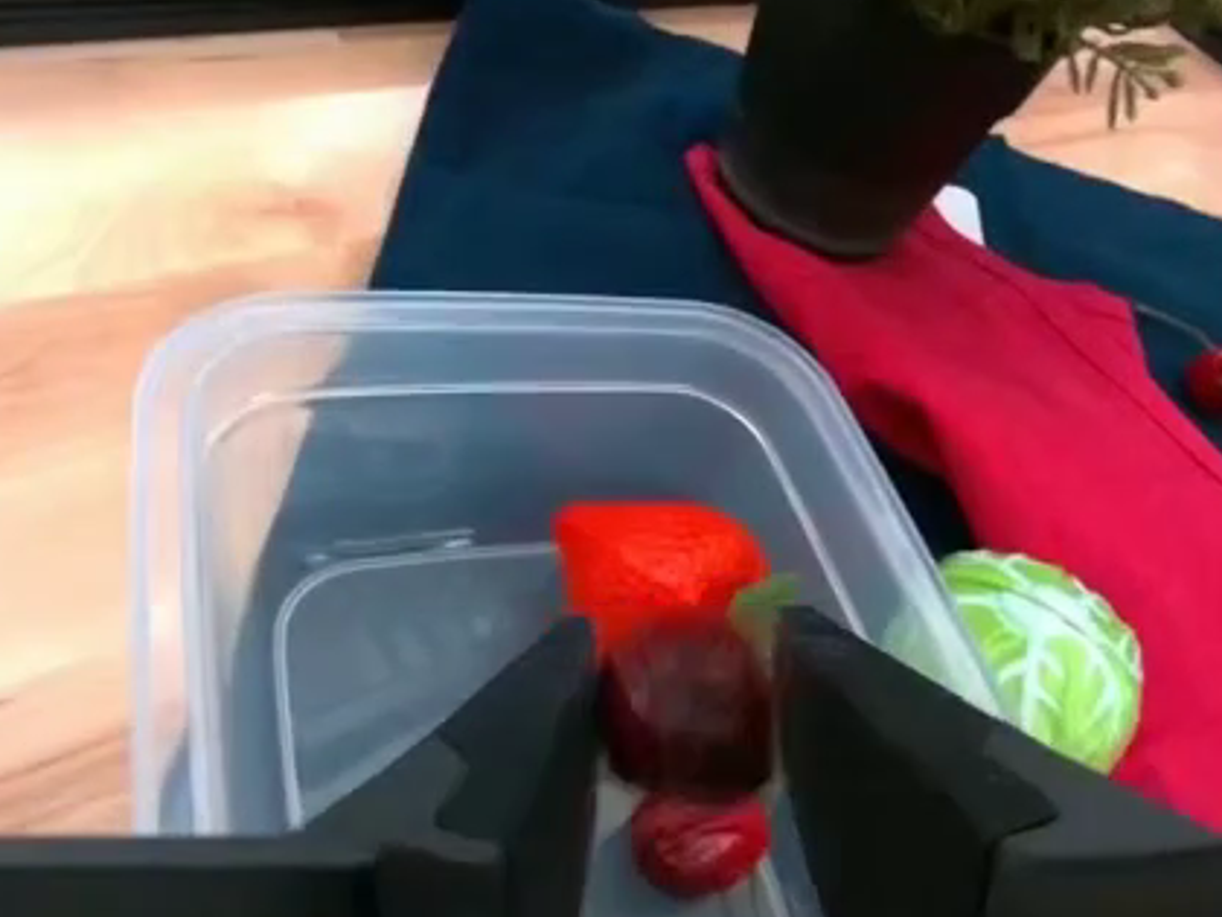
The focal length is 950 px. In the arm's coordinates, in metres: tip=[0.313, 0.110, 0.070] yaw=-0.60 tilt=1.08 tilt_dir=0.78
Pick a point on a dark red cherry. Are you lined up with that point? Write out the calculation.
Dark red cherry: pixel (691, 703)
Going straight down, the gripper lands at: (681, 651)
Error right in the picture ≈ -0.002 m
Error up in the picture ≈ -0.010 m
Picture right, in the arm's axes = (cos(yaw), sin(yaw)) = (cos(-0.60), sin(-0.60)) = (0.825, -0.565)
Picture up, in the arm's axes = (-sin(yaw), cos(yaw)) = (0.565, 0.825)
Move = error right × picture right + error up × picture up = -0.002 × (0.825, -0.565) + (-0.010) × (0.565, 0.825) = (-0.007, -0.007) m
Goal = tip + move = (0.313, 0.110) + (-0.007, -0.007) = (0.306, 0.103) m
Length of the move = √((-0.007)² + (-0.007)²) = 0.010 m
Lined up (within 0.02 m)? 0.010 < 0.02, so yes
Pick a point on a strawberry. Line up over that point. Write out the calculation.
Strawberry: pixel (653, 560)
Going straight down, the gripper lands at: (681, 651)
Error right in the picture ≈ 0.011 m, after correcting for the viewing angle (in raw pixels, the point is left of the landing spot)
Error up in the picture ≈ 0.035 m
Picture right, in the arm's axes = (cos(yaw), sin(yaw)) = (cos(-0.60), sin(-0.60)) = (0.825, -0.565)
Picture up, in the arm's axes = (-sin(yaw), cos(yaw)) = (0.565, 0.825)
Move = error right × picture right + error up × picture up = 0.011 × (0.825, -0.565) + 0.035 × (0.565, 0.825) = (0.029, 0.023) m
Goal = tip + move = (0.313, 0.110) + (0.029, 0.023) = (0.342, 0.133) m
Length of the move = √(0.029² + 0.023²) = 0.037 m
Lined up before moving (within 0.02 m)? 0.037 ≥ 0.02, so no
